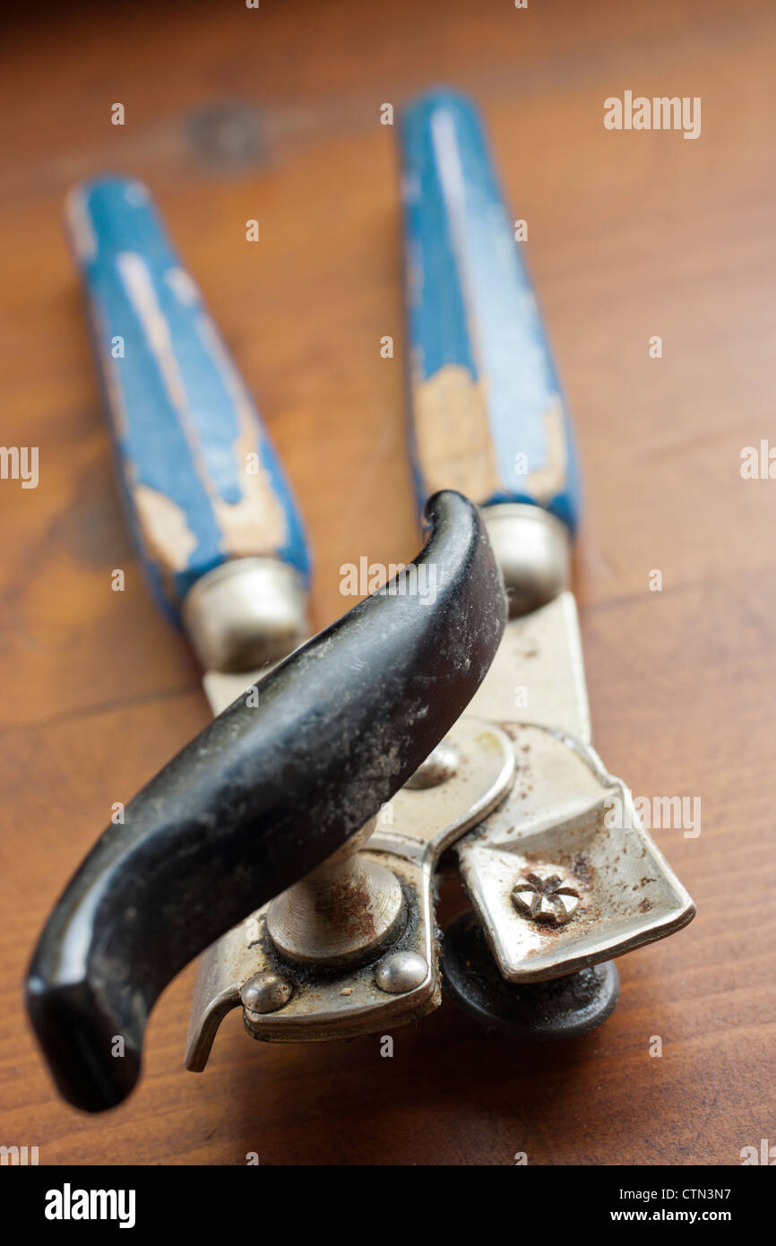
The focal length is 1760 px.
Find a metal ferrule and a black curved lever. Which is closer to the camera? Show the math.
Metal ferrule: at (529, 553), depth ≈ 26.7 cm
Black curved lever: at (262, 801), depth ≈ 18.5 cm
Depths: 18.5 < 26.7
Closer to the camera: black curved lever
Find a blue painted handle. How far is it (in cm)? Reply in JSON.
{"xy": [476, 326], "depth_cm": 29.7}
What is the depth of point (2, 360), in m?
0.37
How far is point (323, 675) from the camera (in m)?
0.19
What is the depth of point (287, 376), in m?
0.35
